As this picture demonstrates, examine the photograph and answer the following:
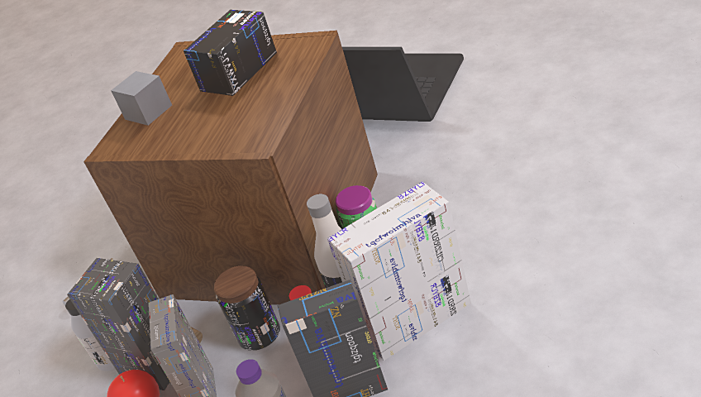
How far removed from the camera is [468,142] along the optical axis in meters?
1.530

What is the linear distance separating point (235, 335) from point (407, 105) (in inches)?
22.43

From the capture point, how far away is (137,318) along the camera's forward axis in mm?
1181

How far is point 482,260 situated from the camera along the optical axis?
4.252 ft

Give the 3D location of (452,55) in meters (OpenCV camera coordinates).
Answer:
(0.211, -0.295, 1.745)

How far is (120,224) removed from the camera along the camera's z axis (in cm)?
130.1

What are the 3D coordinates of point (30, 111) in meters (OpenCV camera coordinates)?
(-0.770, -0.210, 2.034)

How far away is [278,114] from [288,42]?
0.673ft

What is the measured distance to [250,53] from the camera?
4.206 ft

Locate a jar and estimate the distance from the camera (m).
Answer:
(246, 308), 1.204 m

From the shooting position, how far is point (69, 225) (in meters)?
1.632

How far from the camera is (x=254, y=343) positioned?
1.250 m

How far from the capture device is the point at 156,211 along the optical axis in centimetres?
125.5

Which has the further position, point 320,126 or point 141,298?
point 320,126

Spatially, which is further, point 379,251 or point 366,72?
point 366,72

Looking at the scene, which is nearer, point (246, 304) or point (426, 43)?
point (246, 304)

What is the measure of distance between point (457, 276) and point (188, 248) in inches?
16.34

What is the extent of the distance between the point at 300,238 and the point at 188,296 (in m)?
0.274
